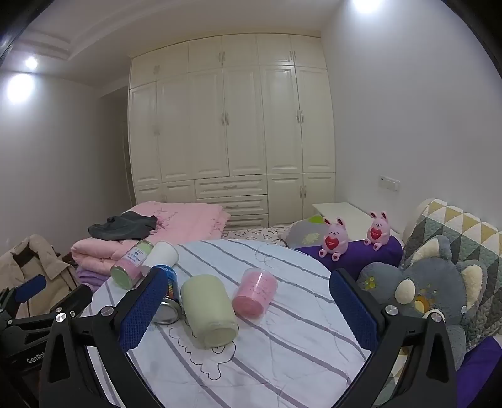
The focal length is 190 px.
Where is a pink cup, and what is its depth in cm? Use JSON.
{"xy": [256, 292], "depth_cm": 28.5}
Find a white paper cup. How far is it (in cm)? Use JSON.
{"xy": [162, 254], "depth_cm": 39.9}
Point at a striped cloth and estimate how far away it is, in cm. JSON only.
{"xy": [282, 345], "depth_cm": 22.7}
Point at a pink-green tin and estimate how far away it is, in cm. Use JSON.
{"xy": [132, 264], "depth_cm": 36.4}
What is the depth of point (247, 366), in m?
0.198
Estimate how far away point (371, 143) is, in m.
1.206
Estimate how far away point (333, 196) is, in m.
2.063
